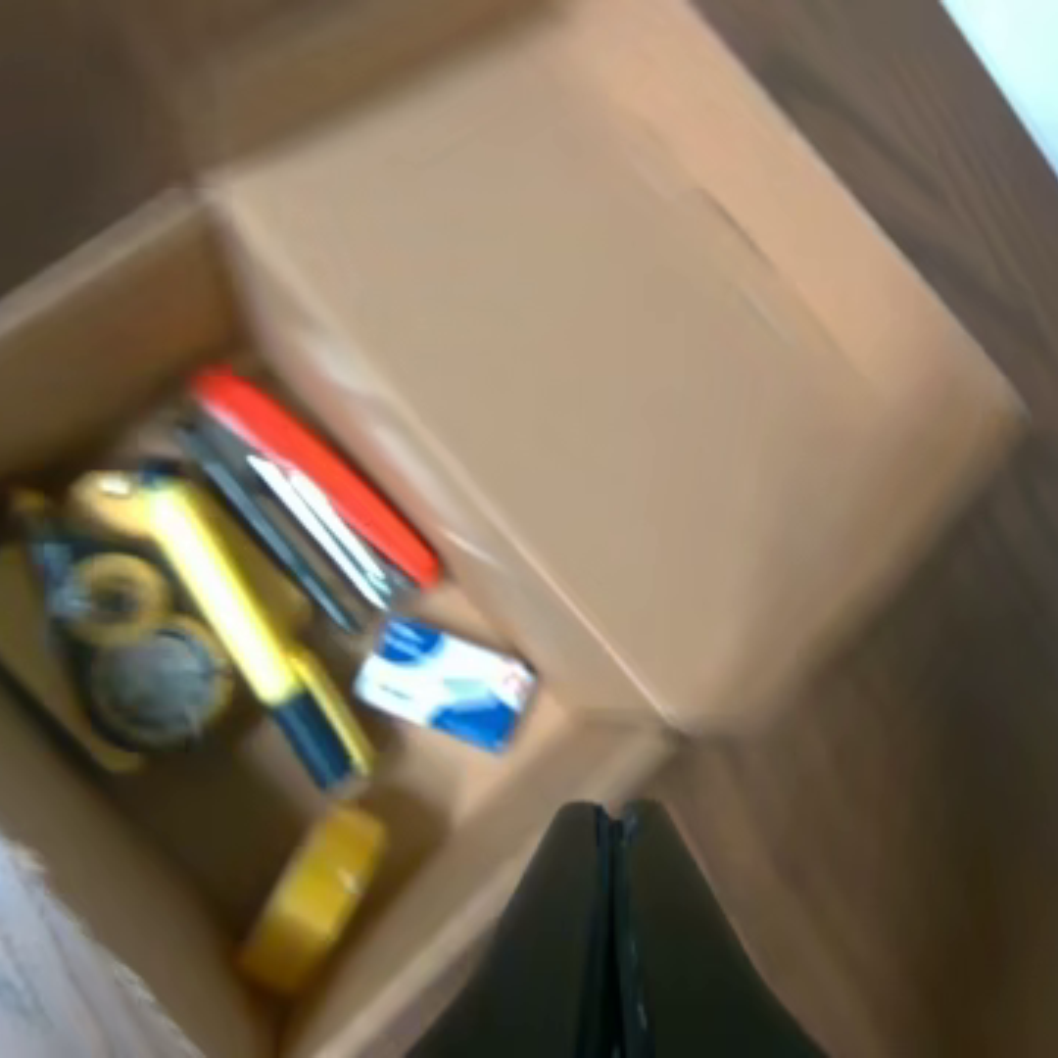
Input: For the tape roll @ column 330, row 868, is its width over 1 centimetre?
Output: yes
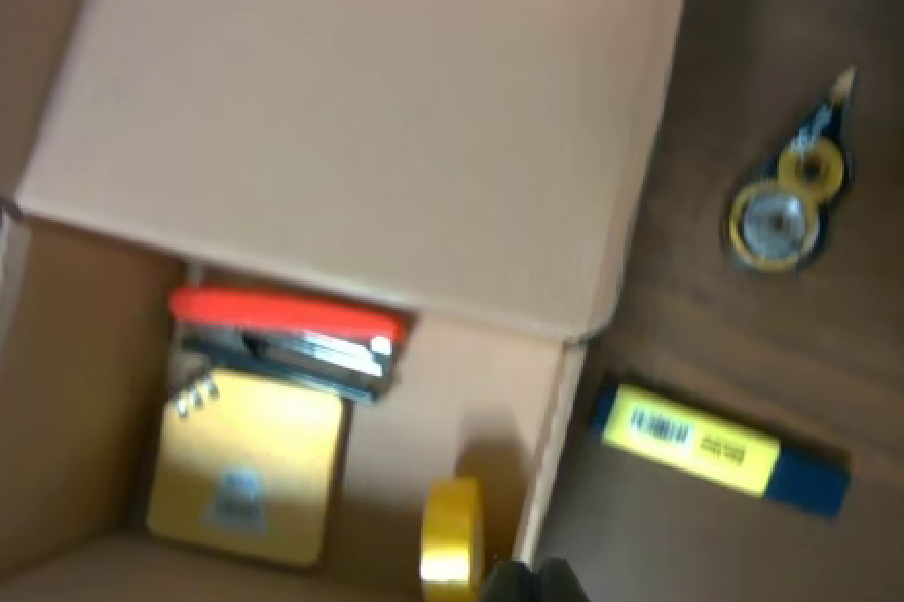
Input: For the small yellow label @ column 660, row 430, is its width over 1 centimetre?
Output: yes
